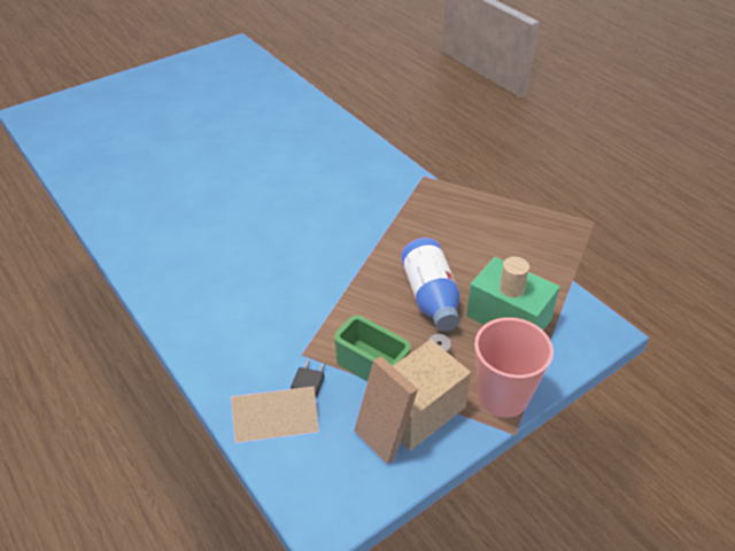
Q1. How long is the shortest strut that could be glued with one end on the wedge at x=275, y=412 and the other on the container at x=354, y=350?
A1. 5.7 cm

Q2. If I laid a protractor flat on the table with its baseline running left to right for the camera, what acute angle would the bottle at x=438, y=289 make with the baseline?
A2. 78 degrees

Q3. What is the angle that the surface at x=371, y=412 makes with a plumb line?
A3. 17 degrees

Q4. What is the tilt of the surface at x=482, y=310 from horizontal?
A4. 90 degrees

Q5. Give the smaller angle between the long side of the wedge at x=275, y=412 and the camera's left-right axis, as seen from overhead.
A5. 8 degrees

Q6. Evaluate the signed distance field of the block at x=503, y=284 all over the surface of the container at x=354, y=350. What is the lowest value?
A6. 11.1 cm

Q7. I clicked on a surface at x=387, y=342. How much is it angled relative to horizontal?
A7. 89 degrees

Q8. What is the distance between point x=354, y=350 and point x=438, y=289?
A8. 13.6 cm

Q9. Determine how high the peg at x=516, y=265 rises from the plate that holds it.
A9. 3.9 cm

